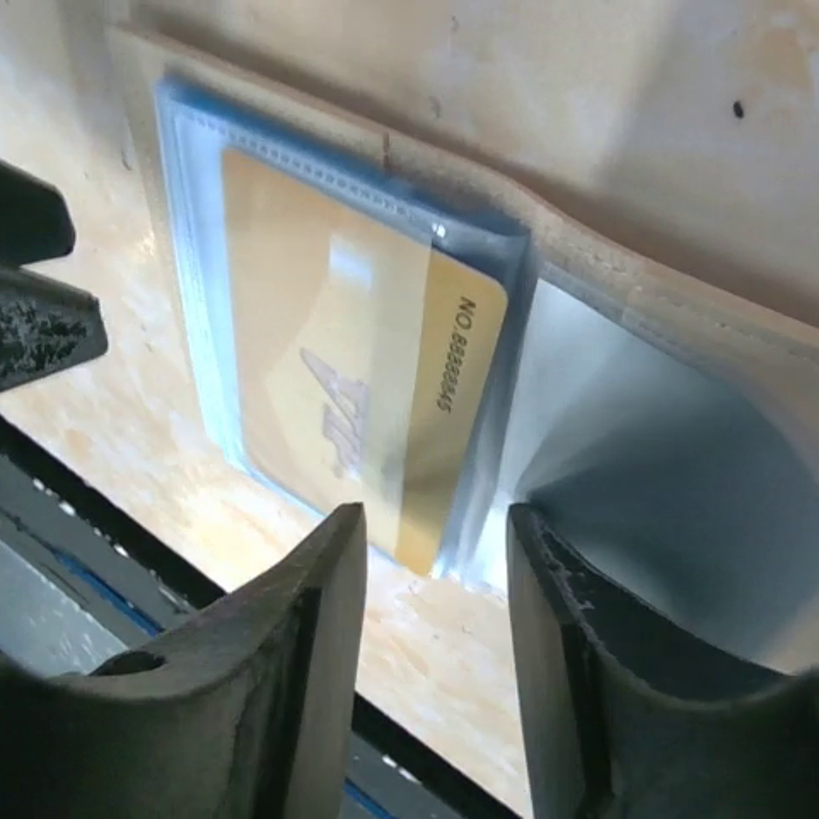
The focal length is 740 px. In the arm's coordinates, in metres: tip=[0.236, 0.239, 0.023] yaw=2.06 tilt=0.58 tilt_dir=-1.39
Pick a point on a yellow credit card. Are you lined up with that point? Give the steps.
Yellow credit card: at (367, 316)
Where the gripper would land: (439, 512)
Error right in the picture ≈ -0.013 m
Error up in the picture ≈ 0.043 m
Picture right, in the arm's axes = (cos(yaw), sin(yaw)) = (cos(2.06), sin(2.06)) = (-0.470, 0.883)
Picture up, in the arm's axes = (-sin(yaw), cos(yaw)) = (-0.883, -0.470)
Move = error right × picture right + error up × picture up = -0.013 × (-0.470, 0.883) + 0.043 × (-0.883, -0.470) = (-0.032, -0.032) m
New position = tip + move = (0.236, 0.239) + (-0.032, -0.032) = (0.204, 0.207) m
Distance to move = √((-0.032)² + (-0.032)²) = 0.045 m
Lined up (within 0.02 m)? 0.045 ≥ 0.02, so no
